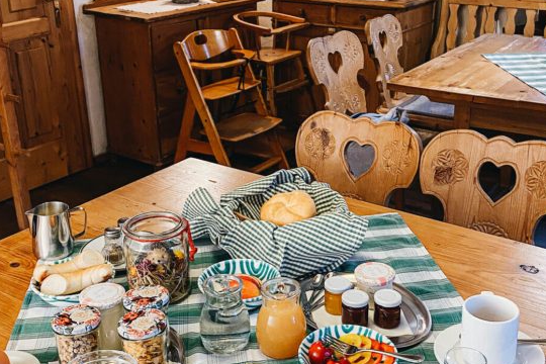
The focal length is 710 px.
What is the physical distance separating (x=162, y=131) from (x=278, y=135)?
74 centimetres

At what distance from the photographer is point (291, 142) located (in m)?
4.41

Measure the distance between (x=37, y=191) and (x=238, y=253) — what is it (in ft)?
8.70

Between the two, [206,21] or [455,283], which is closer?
[455,283]

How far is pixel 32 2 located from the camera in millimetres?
3568

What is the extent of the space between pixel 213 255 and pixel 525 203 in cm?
78

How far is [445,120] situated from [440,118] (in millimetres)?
32

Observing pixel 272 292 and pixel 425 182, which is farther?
pixel 425 182

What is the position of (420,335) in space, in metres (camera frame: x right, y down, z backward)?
(0.25, 0.26, -1.21)

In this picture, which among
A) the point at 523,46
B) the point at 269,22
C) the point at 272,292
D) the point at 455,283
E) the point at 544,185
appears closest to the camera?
the point at 272,292

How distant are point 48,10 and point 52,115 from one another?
0.55 metres

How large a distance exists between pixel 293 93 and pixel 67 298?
324 centimetres

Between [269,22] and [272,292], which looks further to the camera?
[269,22]

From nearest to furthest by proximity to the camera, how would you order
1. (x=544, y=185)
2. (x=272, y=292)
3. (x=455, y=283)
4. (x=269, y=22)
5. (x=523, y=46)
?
(x=272, y=292), (x=455, y=283), (x=544, y=185), (x=523, y=46), (x=269, y=22)

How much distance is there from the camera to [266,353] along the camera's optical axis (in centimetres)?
117

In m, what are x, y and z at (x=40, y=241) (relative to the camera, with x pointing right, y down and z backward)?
(-0.49, 0.12, -1.49)

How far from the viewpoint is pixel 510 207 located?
1742mm

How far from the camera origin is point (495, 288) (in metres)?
1.38

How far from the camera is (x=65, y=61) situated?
12.5 ft

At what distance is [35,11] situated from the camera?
142 inches

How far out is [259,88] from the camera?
12.8ft

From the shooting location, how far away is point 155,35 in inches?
147

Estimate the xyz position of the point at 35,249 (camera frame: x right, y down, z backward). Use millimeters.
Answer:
(-502, 142, -1501)
